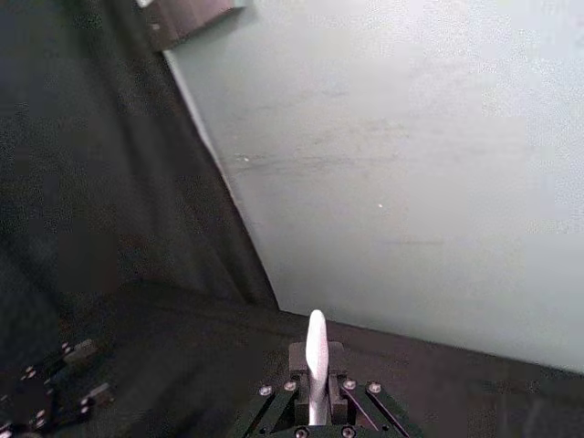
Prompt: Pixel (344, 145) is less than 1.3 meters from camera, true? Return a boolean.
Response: True

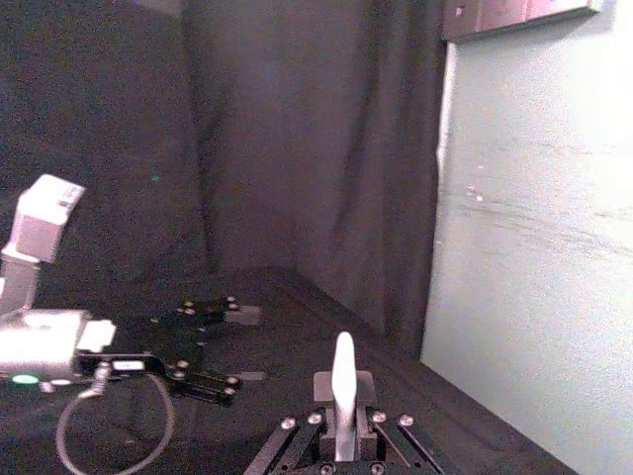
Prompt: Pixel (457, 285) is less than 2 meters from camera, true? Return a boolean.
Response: True

